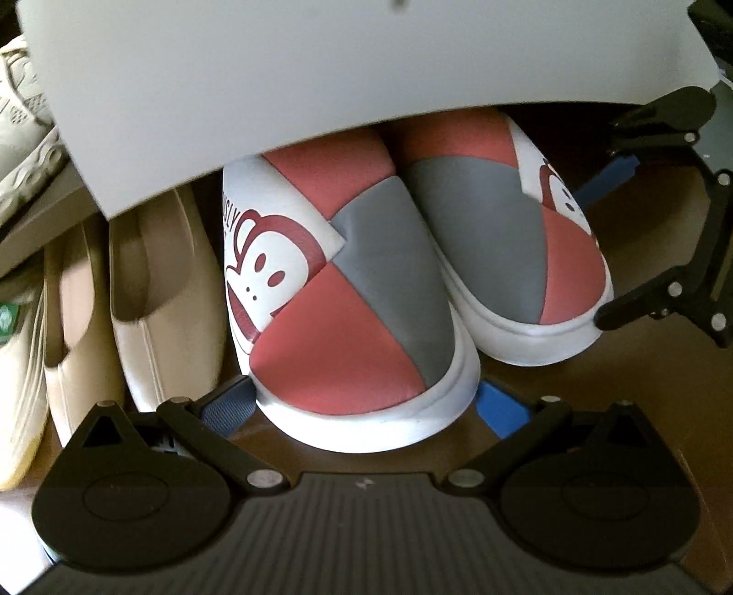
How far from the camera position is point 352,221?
5.17 inches

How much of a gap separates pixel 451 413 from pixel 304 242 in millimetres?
89

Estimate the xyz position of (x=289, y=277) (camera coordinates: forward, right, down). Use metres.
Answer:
(0.132, -0.031, -0.011)

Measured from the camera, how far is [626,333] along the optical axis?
17.3cm

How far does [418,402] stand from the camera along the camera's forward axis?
12.4 centimetres

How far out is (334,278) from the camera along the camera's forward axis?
12.8cm

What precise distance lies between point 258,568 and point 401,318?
0.327 ft

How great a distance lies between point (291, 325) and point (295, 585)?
10.1 cm

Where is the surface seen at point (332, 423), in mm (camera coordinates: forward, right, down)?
(124, -13, 44)

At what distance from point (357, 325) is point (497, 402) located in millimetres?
60

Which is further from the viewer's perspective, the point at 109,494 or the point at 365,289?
the point at 365,289

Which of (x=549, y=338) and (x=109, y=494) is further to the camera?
(x=549, y=338)

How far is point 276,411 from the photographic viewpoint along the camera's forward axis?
131 mm

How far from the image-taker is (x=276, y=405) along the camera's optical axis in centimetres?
13.0

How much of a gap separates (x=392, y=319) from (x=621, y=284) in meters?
0.192

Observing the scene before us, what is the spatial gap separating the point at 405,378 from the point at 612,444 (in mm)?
78

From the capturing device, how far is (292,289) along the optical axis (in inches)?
5.17

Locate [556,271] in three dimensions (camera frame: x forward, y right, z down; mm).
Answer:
(137, 85, -15)

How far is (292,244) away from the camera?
132 millimetres

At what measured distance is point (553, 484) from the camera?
5.4 cm
